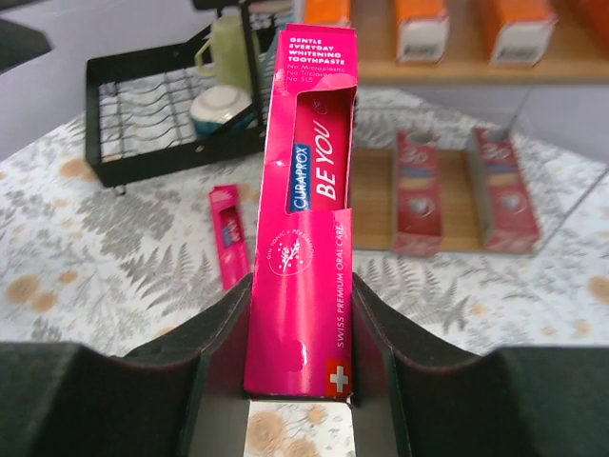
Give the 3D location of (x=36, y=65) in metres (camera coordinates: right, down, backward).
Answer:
(-0.463, -0.289, -0.637)

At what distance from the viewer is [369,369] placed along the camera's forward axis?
0.085 meters

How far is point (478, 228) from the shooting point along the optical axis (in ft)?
1.612

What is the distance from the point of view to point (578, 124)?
0.573 meters

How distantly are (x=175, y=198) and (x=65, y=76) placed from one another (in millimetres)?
366

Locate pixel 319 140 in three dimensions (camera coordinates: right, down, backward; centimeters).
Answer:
(0.6, -3.6, -14.8)

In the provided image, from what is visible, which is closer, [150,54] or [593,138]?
[593,138]

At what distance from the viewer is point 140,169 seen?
0.535 meters

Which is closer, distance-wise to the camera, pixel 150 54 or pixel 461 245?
pixel 461 245

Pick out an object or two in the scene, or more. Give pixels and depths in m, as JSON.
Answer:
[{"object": "shelf", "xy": [457, 71], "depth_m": 0.288}, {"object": "magenta-pink toothpaste carton", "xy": [309, 219], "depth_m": 0.127}]

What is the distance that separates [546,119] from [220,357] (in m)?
0.688

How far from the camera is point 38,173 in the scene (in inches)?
23.36

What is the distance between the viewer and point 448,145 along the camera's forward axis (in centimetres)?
60.7

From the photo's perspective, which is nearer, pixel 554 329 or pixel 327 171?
pixel 327 171

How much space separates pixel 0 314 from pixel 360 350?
0.526 metres

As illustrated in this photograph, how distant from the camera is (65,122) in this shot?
717 millimetres

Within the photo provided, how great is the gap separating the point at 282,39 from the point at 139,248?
414mm

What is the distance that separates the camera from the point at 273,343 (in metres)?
0.110
